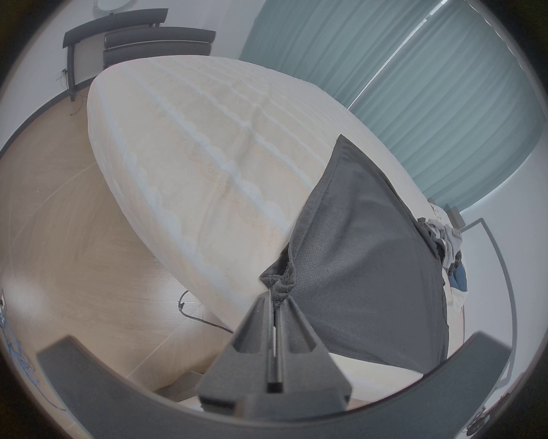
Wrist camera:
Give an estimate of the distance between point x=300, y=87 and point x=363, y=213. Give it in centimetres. 70.5
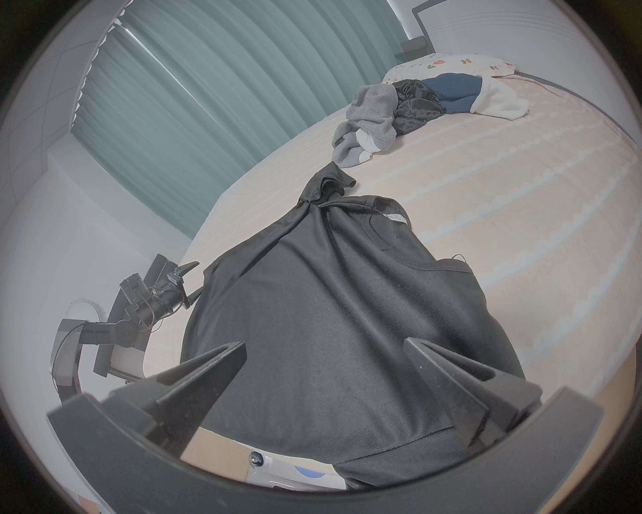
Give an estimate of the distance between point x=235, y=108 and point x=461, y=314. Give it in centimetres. 180.6
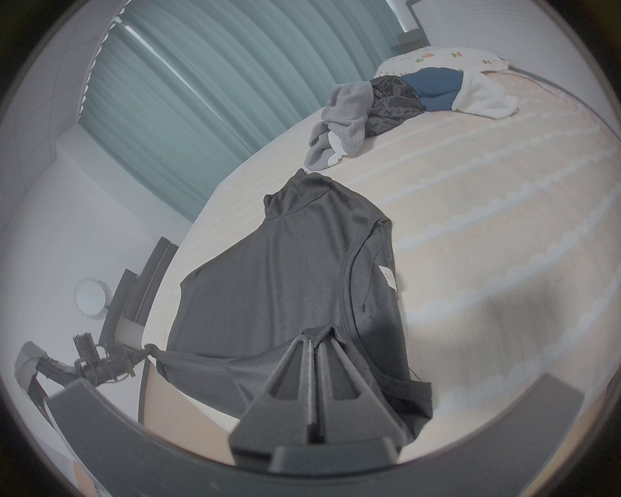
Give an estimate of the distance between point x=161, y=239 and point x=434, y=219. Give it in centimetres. 277.6
